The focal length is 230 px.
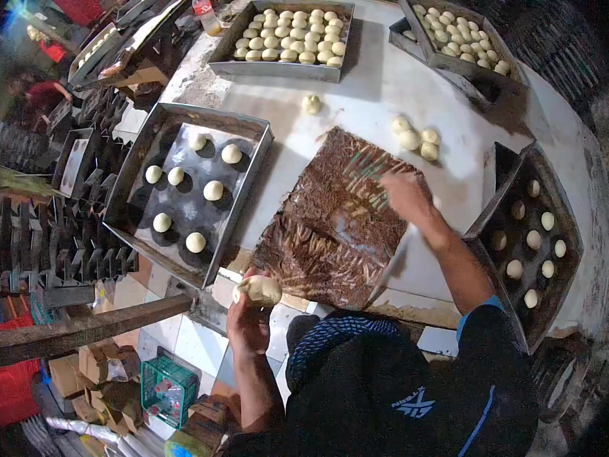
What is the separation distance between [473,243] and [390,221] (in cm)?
19.9

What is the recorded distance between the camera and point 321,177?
52.3 cm

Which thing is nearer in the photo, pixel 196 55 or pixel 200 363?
pixel 196 55

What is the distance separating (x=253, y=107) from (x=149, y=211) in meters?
0.418

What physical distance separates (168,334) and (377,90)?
1.991m

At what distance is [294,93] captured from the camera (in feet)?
1.862

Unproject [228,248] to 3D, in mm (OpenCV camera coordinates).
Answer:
(-179, 47, 535)

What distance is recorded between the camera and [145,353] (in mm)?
1488

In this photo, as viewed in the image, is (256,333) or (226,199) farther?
(226,199)

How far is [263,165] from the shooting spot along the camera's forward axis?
0.541 metres

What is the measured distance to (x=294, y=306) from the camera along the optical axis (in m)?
1.504

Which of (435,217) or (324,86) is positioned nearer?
(435,217)

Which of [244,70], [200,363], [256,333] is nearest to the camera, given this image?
[256,333]

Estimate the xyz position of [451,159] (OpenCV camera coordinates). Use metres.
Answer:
(0.410, -0.188, 0.536)

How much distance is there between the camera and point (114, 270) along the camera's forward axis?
1.299 meters

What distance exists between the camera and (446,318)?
492mm

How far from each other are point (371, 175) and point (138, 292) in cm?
191.8

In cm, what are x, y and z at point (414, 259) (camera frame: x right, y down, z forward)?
(26.3, 7.4, 51.3)

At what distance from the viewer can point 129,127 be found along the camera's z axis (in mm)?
1801

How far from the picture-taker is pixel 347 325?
0.525 m

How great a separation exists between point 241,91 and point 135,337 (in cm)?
209.5

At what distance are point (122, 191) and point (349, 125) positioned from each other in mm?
672

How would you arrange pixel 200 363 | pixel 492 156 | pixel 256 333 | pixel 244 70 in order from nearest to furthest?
pixel 256 333, pixel 492 156, pixel 244 70, pixel 200 363
